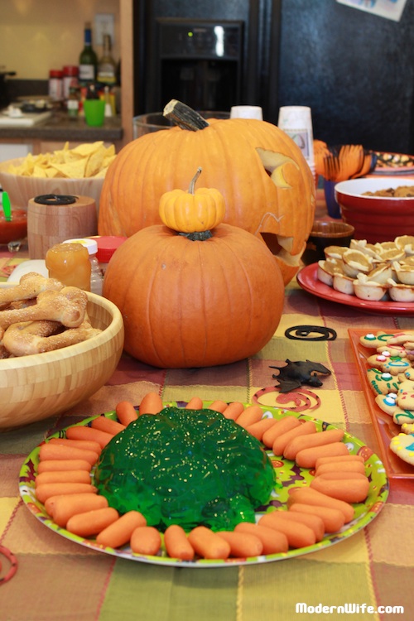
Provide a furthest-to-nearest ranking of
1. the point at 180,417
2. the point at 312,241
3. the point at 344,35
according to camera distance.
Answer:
the point at 344,35, the point at 312,241, the point at 180,417

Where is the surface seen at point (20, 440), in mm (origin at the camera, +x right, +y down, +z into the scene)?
(-234, 164, 886)

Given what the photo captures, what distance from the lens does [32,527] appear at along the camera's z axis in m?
0.71

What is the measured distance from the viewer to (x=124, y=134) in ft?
11.9

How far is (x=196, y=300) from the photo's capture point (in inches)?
42.4

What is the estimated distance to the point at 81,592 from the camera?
62 centimetres

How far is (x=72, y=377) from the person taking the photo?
2.77ft

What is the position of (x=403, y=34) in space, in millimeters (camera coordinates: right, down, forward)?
(984, -1382, 3537)

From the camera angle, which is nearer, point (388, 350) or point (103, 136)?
point (388, 350)

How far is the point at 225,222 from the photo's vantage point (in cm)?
134

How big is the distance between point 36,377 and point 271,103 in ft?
9.83

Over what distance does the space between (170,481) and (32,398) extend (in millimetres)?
221

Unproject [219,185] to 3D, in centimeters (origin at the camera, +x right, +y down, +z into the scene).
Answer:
(2, -23, 131)

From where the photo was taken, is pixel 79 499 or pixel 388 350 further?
pixel 388 350

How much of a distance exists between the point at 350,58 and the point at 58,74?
179 cm

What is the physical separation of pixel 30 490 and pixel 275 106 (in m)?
3.12

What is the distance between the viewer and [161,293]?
1082mm

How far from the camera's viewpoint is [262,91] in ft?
11.9

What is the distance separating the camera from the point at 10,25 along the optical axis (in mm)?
4324

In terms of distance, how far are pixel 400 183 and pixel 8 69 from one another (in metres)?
3.33

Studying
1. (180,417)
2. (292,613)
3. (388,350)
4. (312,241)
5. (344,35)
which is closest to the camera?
(292,613)

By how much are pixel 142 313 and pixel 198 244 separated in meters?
0.14

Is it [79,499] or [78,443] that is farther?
[78,443]
